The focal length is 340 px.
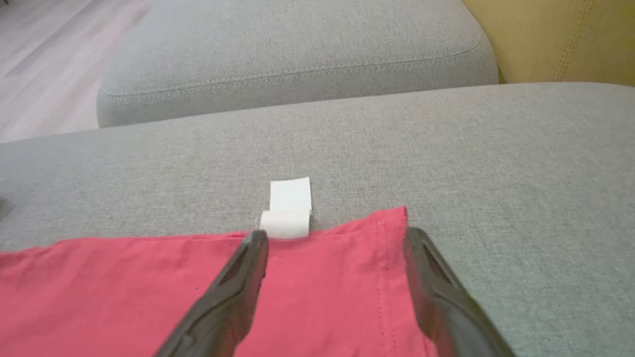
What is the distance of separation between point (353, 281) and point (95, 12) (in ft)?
7.465

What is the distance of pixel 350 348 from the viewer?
136mm

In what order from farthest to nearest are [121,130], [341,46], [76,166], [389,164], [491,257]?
[341,46], [121,130], [76,166], [389,164], [491,257]

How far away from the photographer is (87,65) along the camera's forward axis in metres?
1.378

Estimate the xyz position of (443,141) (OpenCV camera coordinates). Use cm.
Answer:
(8.9, -2.6, 23.9)

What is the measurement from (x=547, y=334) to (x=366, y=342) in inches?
3.10

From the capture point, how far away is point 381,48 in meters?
0.425

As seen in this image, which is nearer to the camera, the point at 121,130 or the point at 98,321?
the point at 98,321

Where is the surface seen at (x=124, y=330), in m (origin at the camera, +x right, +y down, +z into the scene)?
(-0.089, 0.070, 0.151)

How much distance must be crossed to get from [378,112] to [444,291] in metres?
0.223

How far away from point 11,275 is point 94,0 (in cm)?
244.7

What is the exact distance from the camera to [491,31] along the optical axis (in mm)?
491

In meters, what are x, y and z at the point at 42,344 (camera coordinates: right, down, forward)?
(-0.129, 0.077, 0.150)

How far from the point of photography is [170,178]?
235 mm

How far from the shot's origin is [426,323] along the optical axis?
8.1 cm

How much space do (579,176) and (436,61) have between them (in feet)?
0.859

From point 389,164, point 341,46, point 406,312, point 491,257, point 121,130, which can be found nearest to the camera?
point 406,312

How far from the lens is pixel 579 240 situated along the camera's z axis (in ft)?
0.548

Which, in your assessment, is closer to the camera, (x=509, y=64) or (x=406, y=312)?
(x=406, y=312)

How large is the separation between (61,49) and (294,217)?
185.9 cm

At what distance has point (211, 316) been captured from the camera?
0.073 meters

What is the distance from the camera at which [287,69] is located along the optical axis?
0.428 m

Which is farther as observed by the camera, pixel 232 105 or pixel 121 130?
pixel 232 105
